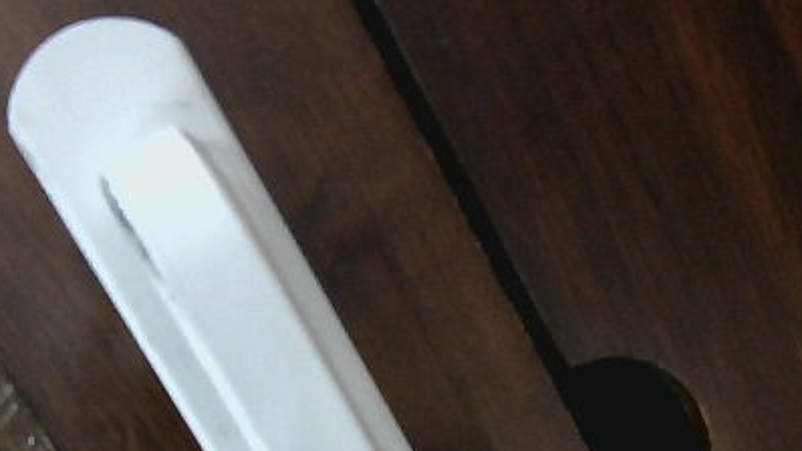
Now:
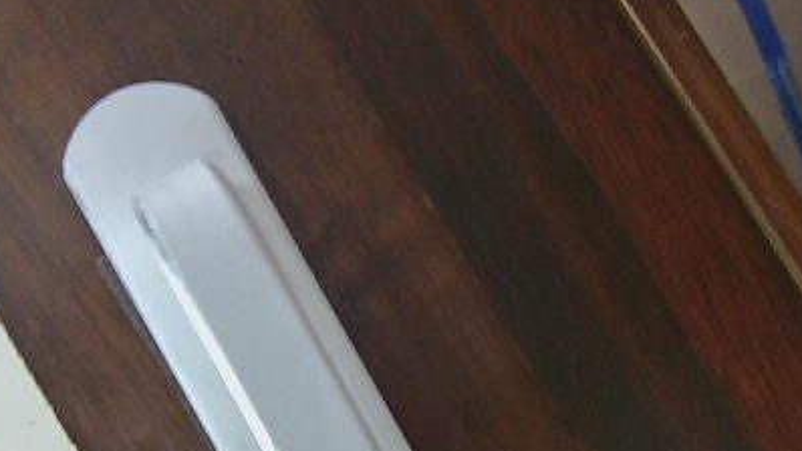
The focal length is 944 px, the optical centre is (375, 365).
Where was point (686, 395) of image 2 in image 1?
out of view
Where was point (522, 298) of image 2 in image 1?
[646, 212]
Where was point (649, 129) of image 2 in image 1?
out of view
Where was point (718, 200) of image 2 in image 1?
out of view
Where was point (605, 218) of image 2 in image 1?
[780, 91]
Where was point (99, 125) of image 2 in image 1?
moved
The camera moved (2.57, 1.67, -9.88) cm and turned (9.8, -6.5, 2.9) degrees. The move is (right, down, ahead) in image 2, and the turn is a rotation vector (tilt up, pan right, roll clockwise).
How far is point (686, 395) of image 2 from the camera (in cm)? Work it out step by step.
In image 1: out of view, so can't triangulate
Depth ~ 26.5 cm
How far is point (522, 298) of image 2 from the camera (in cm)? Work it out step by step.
In image 1: (646, 212)
Lens distortion: small
Corrected for the turn = (646, 212) rotated by (-9.8, 6.5, -2.9) degrees = (757, 356)
Shift in x = 757 - 522 = 235 px
Pixels from centre = 757 - 375 = 382 px
Depth = (focal length * move right - pixels from centre * move ahead) / shift = (944 * 2.57 - 382 * (-9.88)) / 235 = (2426.08 - (-3774.16)) / 235 = 6200.24 / 235 = 26.4 cm
